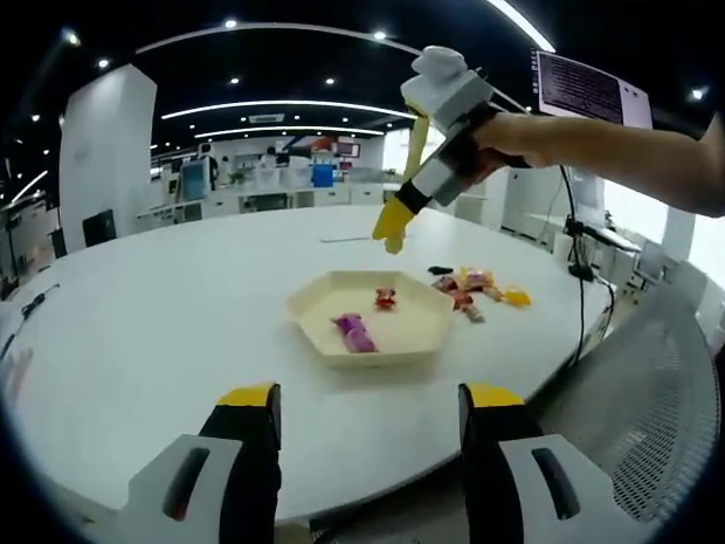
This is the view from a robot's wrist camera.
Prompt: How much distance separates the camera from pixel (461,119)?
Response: 17.1 centimeters

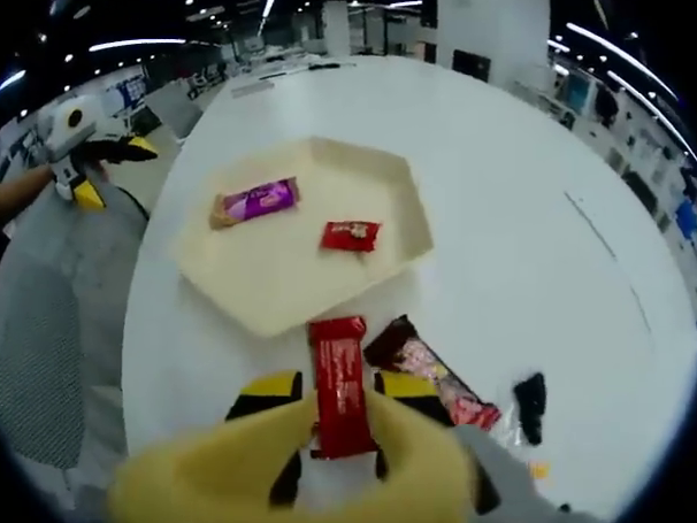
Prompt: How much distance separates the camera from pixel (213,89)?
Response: 444.4 centimeters

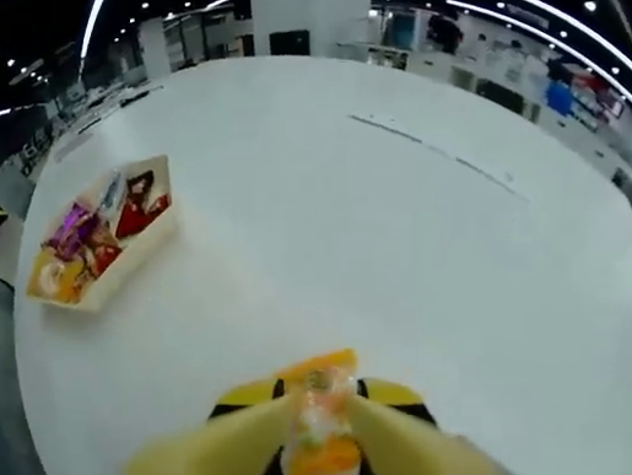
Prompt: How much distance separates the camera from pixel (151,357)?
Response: 13.4 centimeters

